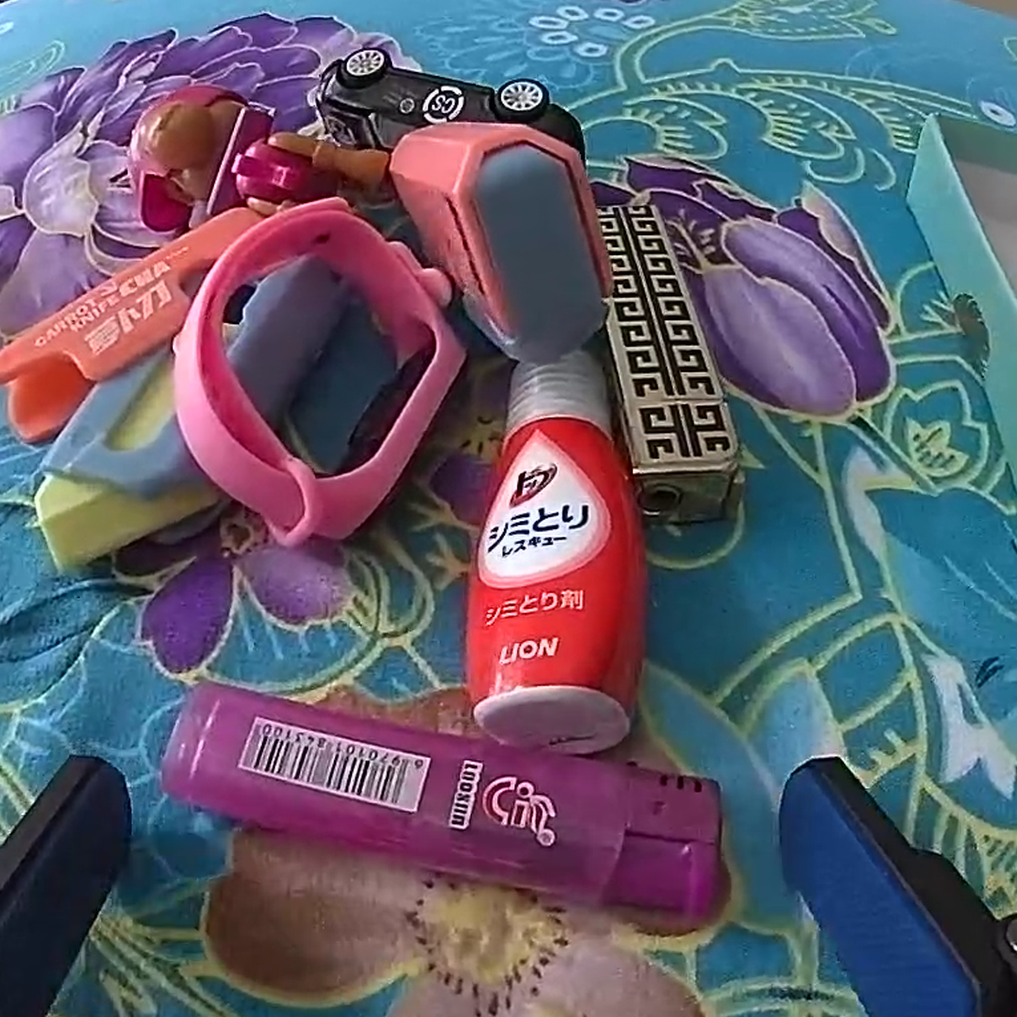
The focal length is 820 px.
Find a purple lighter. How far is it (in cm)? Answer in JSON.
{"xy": [440, 800], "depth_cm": 10.4}
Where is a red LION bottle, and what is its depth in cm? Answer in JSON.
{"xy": [553, 568], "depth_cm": 11.4}
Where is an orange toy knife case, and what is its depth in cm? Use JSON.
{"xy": [134, 322], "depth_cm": 14.9}
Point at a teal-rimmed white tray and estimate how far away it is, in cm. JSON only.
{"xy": [985, 368], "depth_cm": 14.7}
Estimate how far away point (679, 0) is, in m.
0.26
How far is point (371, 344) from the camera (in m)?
0.17
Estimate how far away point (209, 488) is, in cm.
13.7
